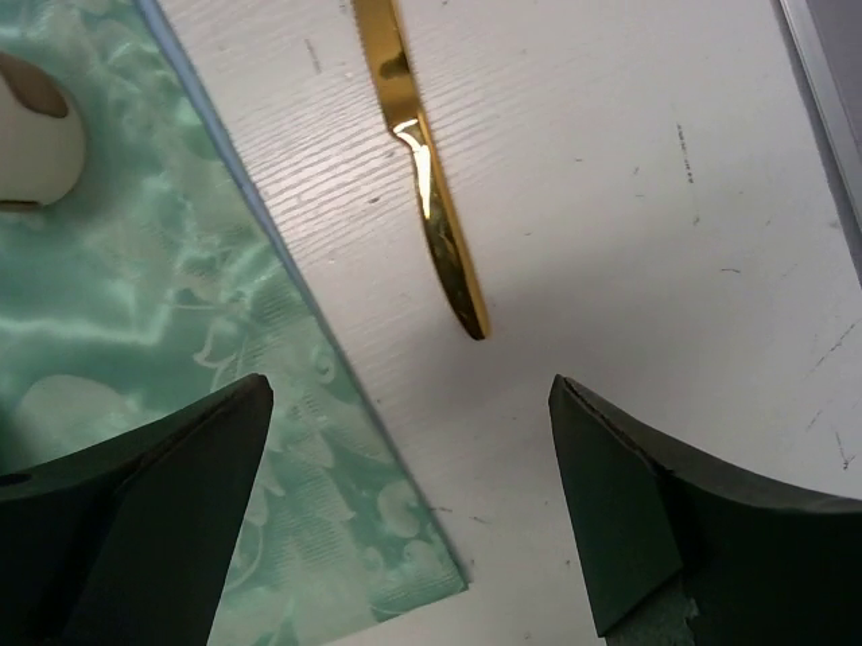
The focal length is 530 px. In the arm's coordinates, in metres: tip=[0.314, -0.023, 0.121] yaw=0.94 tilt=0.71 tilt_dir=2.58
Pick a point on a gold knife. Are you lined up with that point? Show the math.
Gold knife: pixel (406, 117)
Spot straight below the gripper: (432, 325)
Gap right in the picture ≈ -0.012 m
Gap up in the picture ≈ 0.095 m
Picture right, in the arm's axes = (cos(yaw), sin(yaw)) = (cos(0.94), sin(0.94)) = (0.590, 0.808)
Picture up, in the arm's axes = (-sin(yaw), cos(yaw)) = (-0.808, 0.590)
Move = gap right * picture right + gap up * picture up = -0.012 * (0.590, 0.808) + 0.095 * (-0.808, 0.590) = (-0.084, 0.046) m
Target = tip + move = (0.314, -0.023) + (-0.084, 0.046) = (0.230, 0.023) m
Length of the move = sqrt((-0.084)^2 + 0.046^2) = 0.096 m
Lined up (within 0.02 m)? 0.096 >= 0.02, so no
